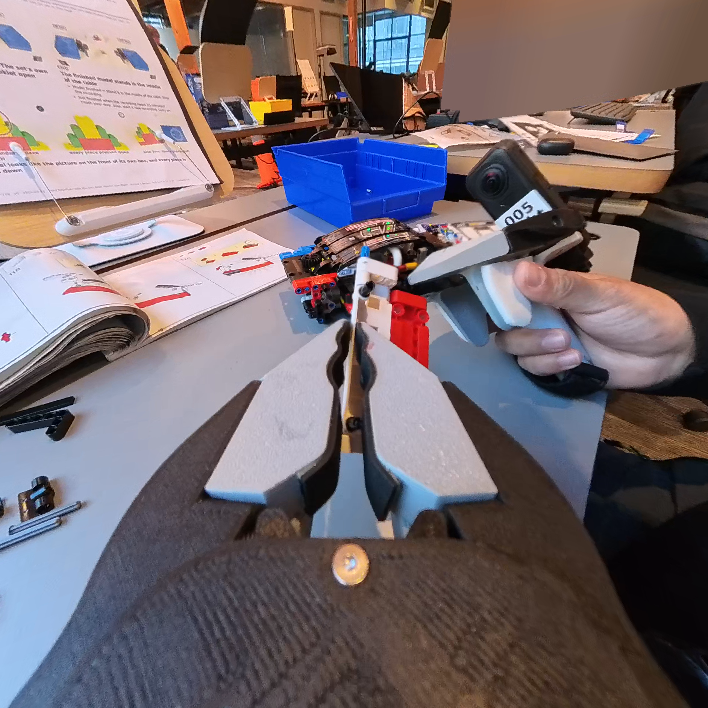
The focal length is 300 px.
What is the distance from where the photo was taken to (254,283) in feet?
1.249

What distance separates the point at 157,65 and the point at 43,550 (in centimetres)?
62.2

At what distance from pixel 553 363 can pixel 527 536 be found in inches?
7.52

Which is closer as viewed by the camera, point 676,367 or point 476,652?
point 476,652

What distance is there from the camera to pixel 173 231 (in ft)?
1.771

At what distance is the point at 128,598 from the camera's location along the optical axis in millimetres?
49

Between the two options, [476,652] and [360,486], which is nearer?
[476,652]

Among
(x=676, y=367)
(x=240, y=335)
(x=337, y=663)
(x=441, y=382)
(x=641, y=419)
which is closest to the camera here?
(x=337, y=663)

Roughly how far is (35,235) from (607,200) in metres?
0.855

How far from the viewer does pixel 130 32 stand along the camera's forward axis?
43.2 centimetres

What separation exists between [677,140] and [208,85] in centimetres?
194.0

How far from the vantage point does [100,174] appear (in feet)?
1.278

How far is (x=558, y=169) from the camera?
0.505 metres

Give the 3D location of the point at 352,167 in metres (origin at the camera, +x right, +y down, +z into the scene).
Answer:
(-0.004, -0.444, 0.716)

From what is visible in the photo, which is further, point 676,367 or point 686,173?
point 686,173

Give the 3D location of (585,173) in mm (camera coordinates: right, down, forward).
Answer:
(374, -292, 488)

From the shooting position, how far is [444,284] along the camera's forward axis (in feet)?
0.658

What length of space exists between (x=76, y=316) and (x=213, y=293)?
0.452 ft

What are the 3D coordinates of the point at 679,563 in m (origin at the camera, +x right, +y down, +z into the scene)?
(0.176, 0.113, 0.165)

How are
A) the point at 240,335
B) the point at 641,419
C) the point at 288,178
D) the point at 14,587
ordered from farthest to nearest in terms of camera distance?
the point at 641,419 > the point at 288,178 > the point at 240,335 > the point at 14,587

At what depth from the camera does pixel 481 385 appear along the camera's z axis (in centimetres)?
24.4

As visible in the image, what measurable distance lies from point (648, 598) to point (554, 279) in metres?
0.181

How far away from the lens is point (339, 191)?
47.0cm
